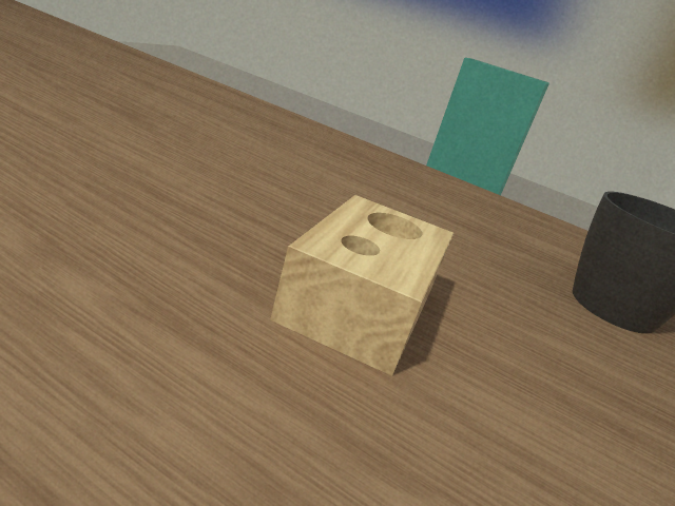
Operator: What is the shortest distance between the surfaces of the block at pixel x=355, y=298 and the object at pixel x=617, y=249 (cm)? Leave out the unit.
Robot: 11.7
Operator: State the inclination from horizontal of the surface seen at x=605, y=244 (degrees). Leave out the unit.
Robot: 82
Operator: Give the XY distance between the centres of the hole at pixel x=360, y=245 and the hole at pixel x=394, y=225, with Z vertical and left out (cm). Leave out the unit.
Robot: 4.4
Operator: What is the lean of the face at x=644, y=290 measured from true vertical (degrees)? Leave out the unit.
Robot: 10
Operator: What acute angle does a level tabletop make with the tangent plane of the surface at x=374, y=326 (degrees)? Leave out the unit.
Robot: 90
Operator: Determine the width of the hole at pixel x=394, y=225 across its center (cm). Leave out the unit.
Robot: 3.3
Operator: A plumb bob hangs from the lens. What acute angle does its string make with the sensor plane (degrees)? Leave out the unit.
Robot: 26
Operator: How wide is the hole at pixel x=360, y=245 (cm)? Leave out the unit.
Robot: 2.1
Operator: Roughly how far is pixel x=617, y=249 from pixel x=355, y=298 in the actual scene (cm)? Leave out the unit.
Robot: 20.7
